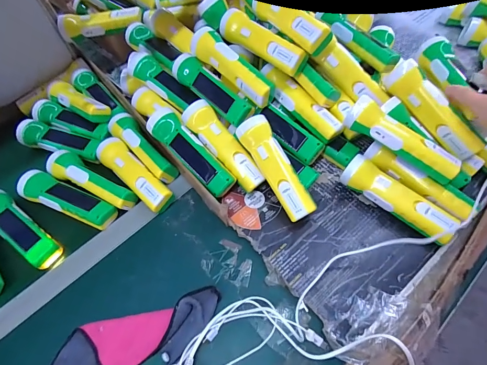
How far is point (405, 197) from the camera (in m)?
0.42
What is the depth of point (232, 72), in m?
0.47
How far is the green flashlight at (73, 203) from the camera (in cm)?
50.0
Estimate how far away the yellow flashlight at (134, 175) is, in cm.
51.8
